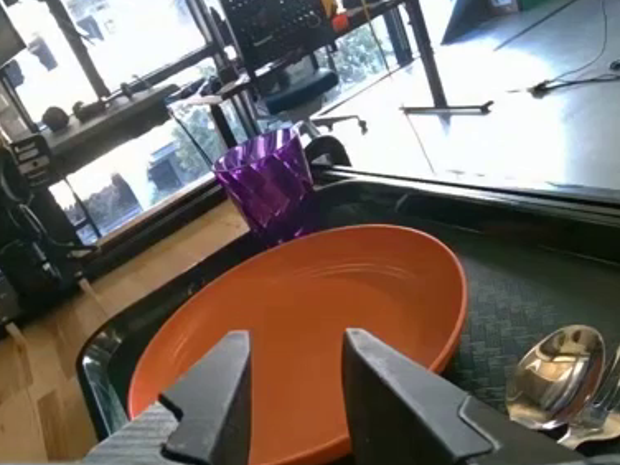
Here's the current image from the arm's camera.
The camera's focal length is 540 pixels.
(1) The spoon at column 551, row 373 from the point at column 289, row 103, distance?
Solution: 3.21 meters
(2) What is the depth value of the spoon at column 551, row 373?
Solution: 0.28 meters
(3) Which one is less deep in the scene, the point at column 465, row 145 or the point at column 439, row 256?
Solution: the point at column 439, row 256
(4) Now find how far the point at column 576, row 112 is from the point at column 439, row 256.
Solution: 2.62 meters
